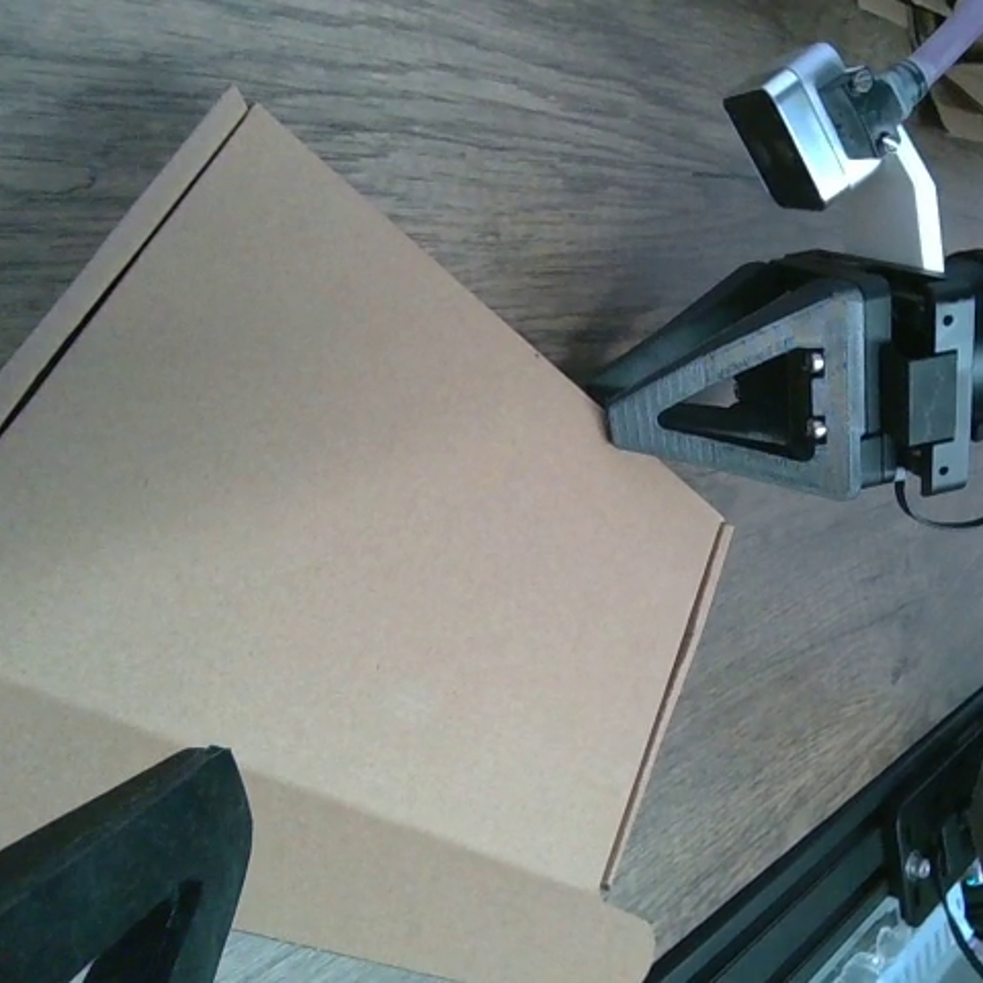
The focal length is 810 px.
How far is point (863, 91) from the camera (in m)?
0.22
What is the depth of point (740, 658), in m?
0.34
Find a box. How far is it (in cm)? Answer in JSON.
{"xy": [281, 510], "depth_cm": 18.3}
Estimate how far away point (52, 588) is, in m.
0.15
